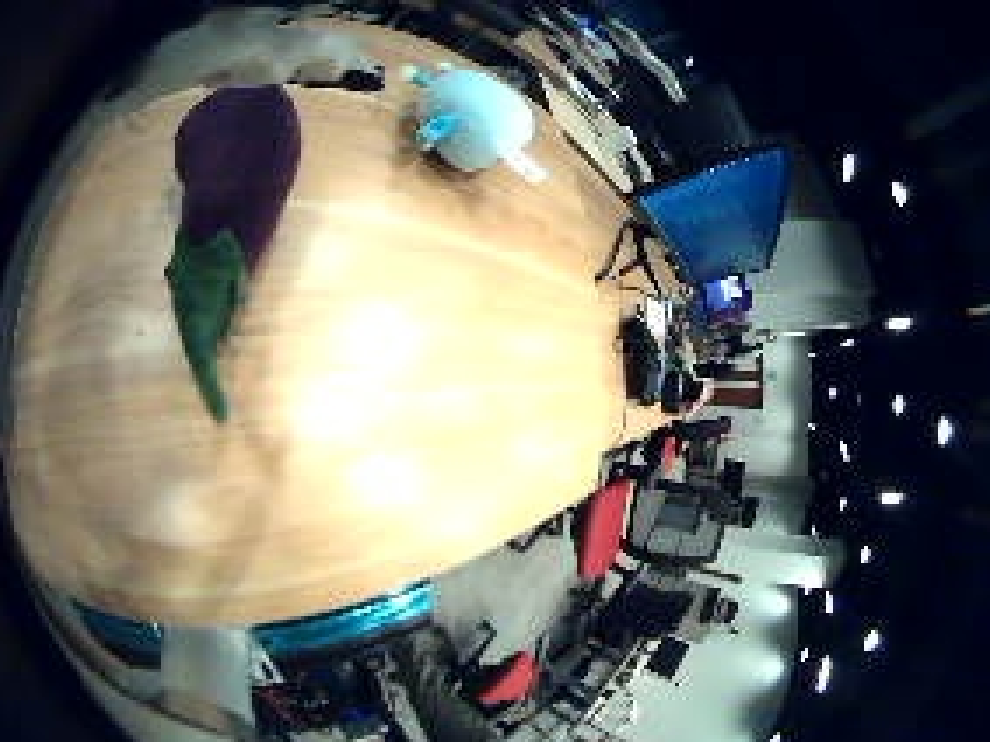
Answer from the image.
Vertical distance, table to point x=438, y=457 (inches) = 0.0
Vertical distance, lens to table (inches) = 7.5
